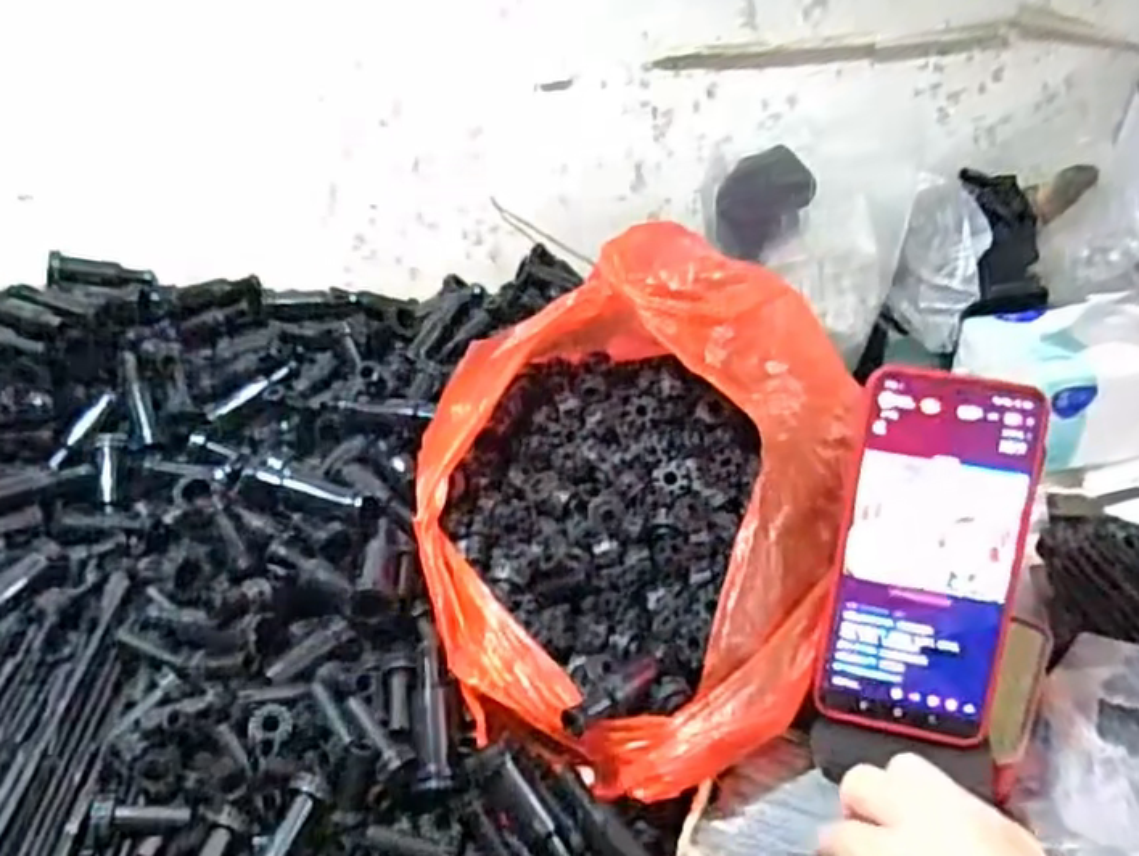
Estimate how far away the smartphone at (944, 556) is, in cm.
43.6
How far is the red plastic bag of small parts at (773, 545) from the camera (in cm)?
49.3
